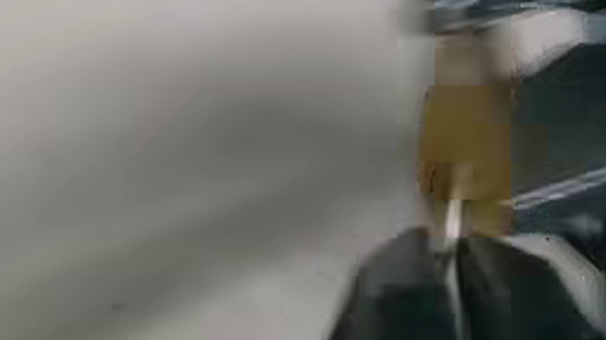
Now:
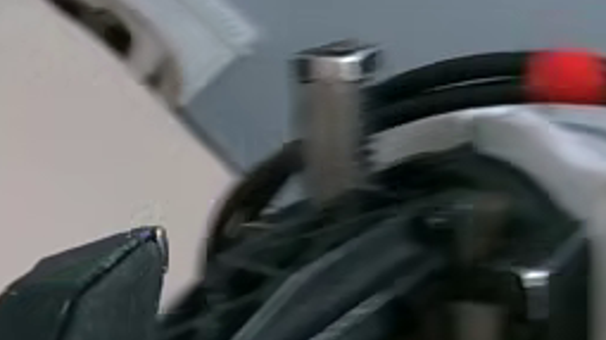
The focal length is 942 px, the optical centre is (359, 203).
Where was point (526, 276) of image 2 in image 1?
moved
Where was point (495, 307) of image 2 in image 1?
moved
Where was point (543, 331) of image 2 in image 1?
moved
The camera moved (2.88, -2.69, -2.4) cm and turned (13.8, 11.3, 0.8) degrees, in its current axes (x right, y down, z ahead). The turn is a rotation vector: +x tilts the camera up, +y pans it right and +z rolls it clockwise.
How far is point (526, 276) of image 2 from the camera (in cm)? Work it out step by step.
Match in image 1: it moved, so can't triangulate
Depth by eye ~ 14.6 cm
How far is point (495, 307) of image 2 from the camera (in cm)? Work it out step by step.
Match in image 1: it moved, so can't triangulate
Depth by eye ~ 14.8 cm
